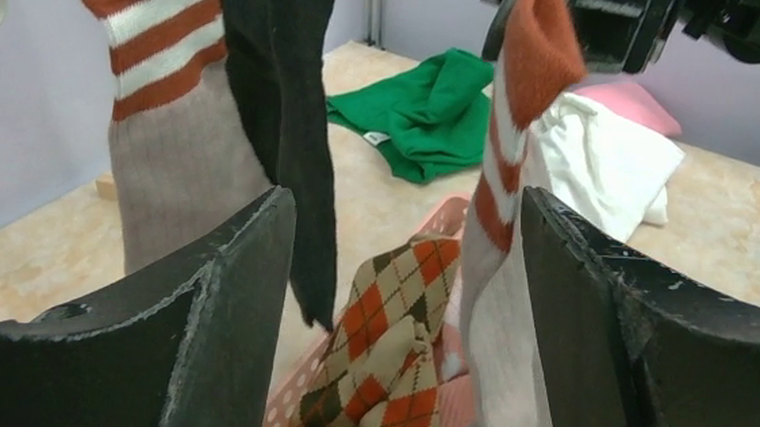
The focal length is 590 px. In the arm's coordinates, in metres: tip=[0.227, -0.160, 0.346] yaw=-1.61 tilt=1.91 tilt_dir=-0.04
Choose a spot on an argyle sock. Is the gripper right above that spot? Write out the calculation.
Argyle sock: at (391, 343)
Spot straight below the gripper: below the picture
Offset right in the picture ≈ -0.007 m
Offset up in the picture ≈ 0.146 m
Picture right, in the arm's axes = (cos(yaw), sin(yaw)) = (cos(-1.61), sin(-1.61)) = (-0.039, -0.999)
Picture up, in the arm's axes = (-sin(yaw), cos(yaw)) = (0.999, -0.039)
Move = offset right × picture right + offset up × picture up = -0.007 × (-0.039, -0.999) + 0.146 × (0.999, -0.039) = (0.146, 0.001) m
Goal = tip + move = (0.227, -0.160) + (0.146, 0.001) = (0.373, -0.159) m
Distance to move = √(0.146² + 0.001²) = 0.146 m
Lined up (within 0.02 m)? 0.146 ≥ 0.02, so no
